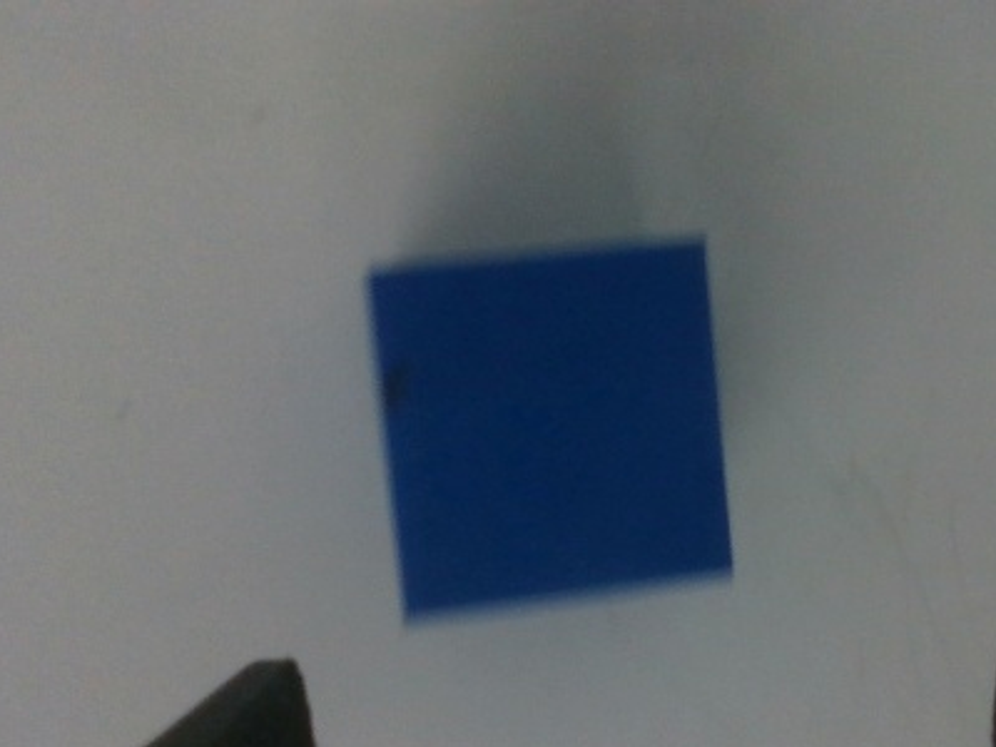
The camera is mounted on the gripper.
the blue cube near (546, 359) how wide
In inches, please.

around 1.9 in

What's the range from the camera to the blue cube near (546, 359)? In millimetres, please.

around 163 mm

